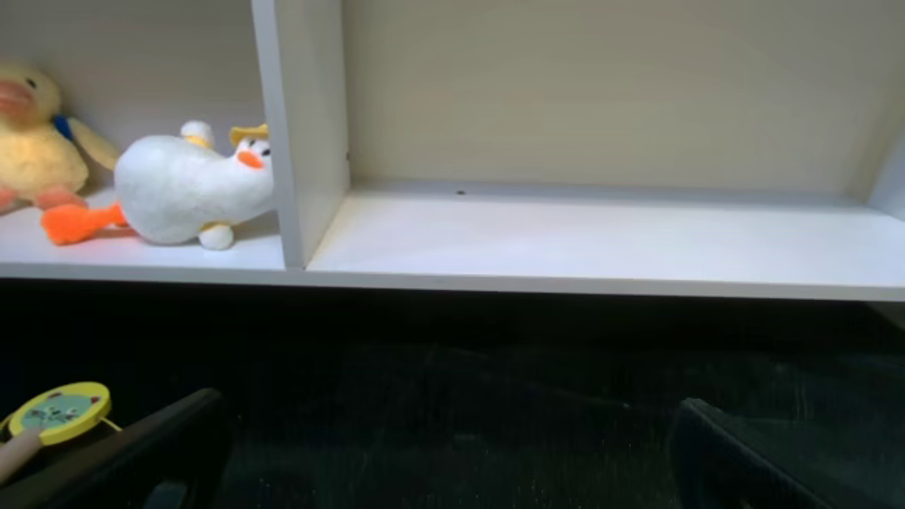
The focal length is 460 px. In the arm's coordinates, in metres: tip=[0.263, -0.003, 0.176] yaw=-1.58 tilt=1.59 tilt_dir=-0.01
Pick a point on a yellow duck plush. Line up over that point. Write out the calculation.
Yellow duck plush: at (43, 163)
Where the gripper would land: below the image
Error right in the image ≈ -0.341 m
Error up in the image ≈ 0.292 m
Image right, in the arm's axes = (cos(yaw), sin(yaw)) = (cos(-1.58), sin(-1.58)) = (-0.009, -1.000)
Image up, in the arm's axes = (-sin(yaw), cos(yaw)) = (1.000, -0.009)
Move = error right * image right + error up * image up = -0.341 * (-0.009, -1.000) + 0.292 * (1.000, -0.009) = (0.295, 0.338) m
Goal = tip + move = (0.263, -0.003) + (0.295, 0.338) = (0.558, 0.335) m
Length of the move = sqrt(0.295^2 + 0.338^2) = 0.449 m
Lined up before the move (within 0.02 m)? 0.449 >= 0.02, so no
